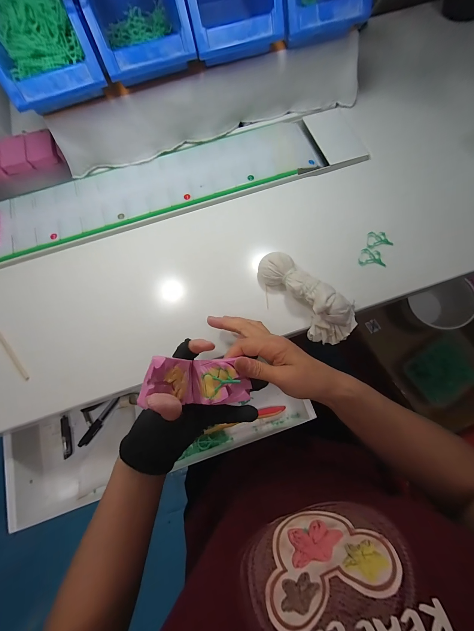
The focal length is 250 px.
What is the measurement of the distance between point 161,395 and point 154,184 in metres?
0.381

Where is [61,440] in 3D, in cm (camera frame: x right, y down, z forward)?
(-29.4, 21.0, 41.5)

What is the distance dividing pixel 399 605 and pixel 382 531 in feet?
0.143

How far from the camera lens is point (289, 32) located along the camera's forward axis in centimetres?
34.4

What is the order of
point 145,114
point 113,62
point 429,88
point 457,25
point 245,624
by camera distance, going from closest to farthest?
1. point 245,624
2. point 113,62
3. point 145,114
4. point 429,88
5. point 457,25

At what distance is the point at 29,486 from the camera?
370 millimetres

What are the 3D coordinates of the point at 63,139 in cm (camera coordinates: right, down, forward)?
(-27.3, -27.8, 38.9)

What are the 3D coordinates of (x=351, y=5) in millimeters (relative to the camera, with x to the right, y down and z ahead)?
(159, -434, 346)

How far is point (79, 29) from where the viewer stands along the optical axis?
0.301m

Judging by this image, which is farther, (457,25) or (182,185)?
(457,25)

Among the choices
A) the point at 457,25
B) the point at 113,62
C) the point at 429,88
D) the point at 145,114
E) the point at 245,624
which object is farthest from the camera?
the point at 457,25

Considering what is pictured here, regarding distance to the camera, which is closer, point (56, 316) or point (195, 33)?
point (195, 33)

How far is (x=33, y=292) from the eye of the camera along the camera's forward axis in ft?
1.593

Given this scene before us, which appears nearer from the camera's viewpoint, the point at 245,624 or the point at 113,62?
the point at 245,624

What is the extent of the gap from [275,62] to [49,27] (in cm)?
31.2

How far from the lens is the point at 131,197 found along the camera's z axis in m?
0.427

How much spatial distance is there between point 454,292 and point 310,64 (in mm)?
557

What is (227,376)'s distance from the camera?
26.0 cm

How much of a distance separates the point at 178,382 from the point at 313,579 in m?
0.179

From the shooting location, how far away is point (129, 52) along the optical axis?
1.061 feet

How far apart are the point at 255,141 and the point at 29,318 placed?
21.34 inches

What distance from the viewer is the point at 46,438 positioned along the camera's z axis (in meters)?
0.417

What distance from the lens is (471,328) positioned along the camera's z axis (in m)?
0.570
